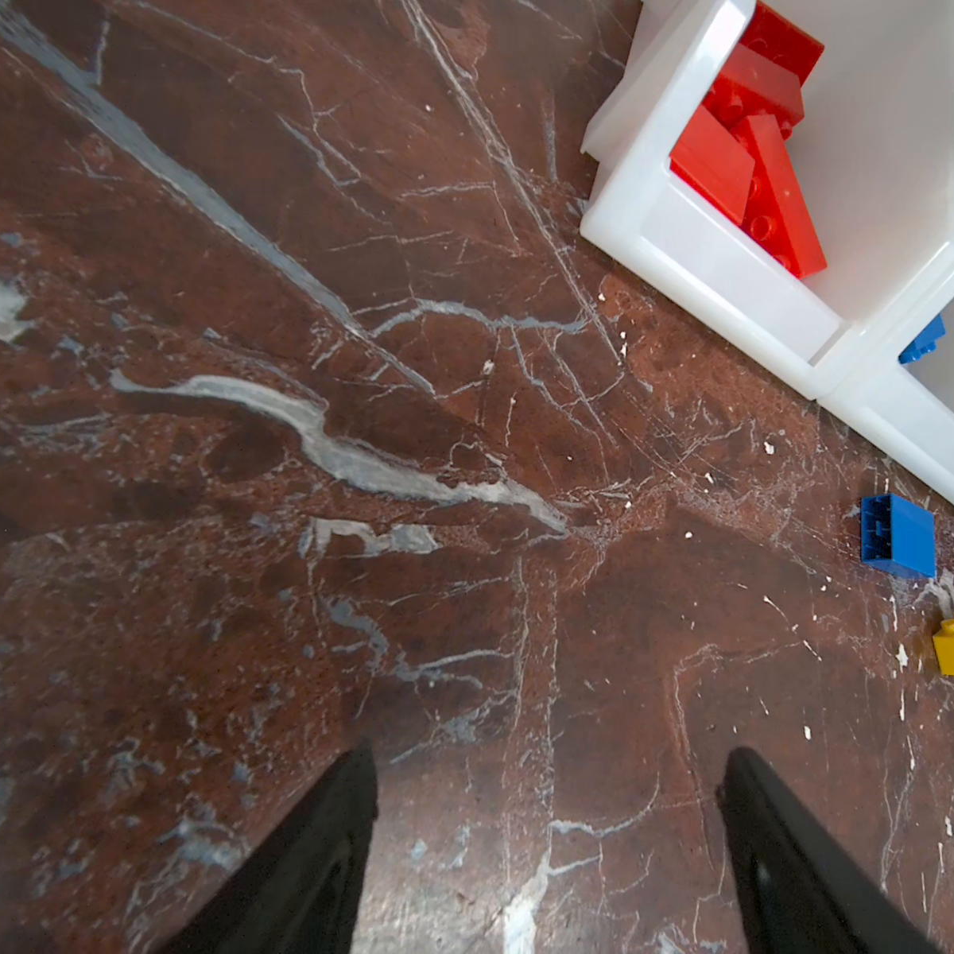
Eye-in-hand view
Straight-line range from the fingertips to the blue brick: 23.5 cm.
